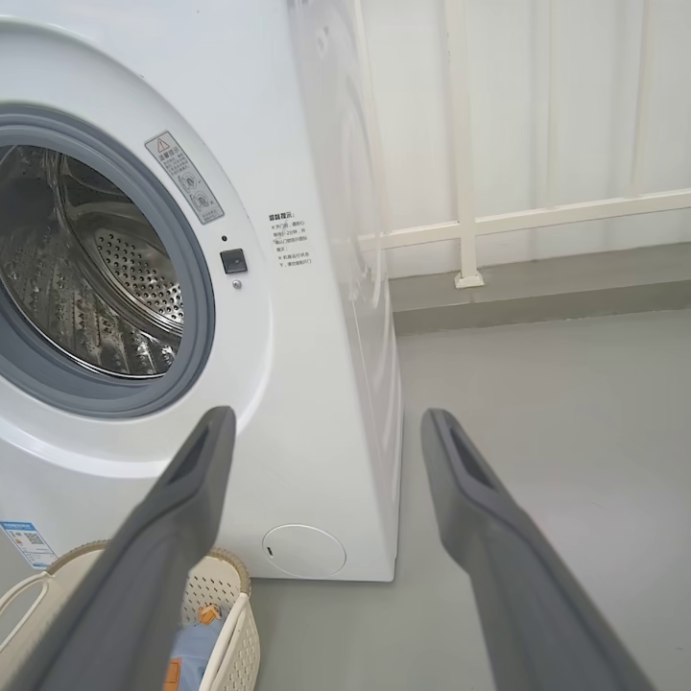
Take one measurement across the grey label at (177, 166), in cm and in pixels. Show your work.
True size: about 7.9 cm
Opposite edges: (156, 137), (215, 219)
Size in the image = sqrt((215 - 156)^2 + (219 - 137)^2) = 101 px
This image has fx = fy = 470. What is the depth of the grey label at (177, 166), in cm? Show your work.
Distance from the camera = focal length * true size / size in the image = 470 * 7.9 / 101 = 36.8 cm
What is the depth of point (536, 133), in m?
1.03
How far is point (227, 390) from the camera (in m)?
0.49
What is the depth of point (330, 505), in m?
0.52
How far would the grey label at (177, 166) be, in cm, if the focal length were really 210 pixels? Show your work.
Distance from the camera = focal length * true size / size in the image = 210 * 7.9 / 101 = 16.4 cm
